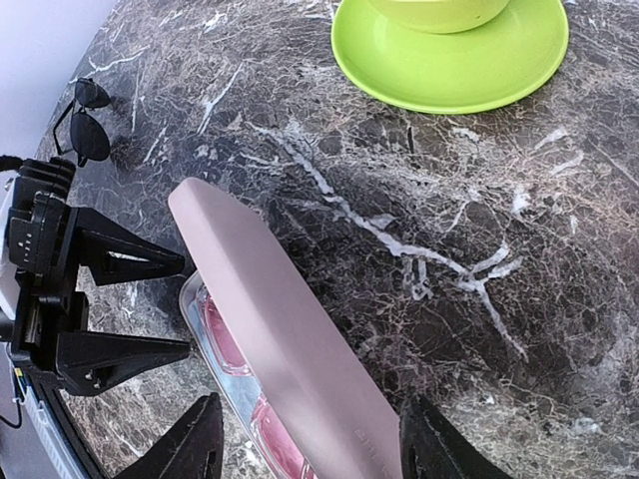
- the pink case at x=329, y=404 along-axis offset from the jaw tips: 0.7cm
